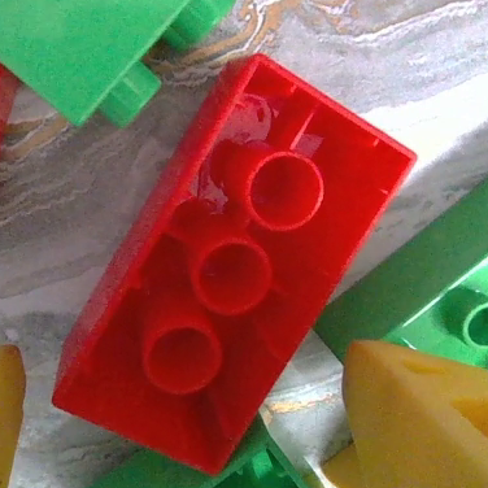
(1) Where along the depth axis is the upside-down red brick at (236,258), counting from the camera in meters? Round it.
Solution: 0.09
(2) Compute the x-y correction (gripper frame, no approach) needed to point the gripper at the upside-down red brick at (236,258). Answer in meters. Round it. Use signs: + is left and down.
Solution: (-0.01, -0.02)
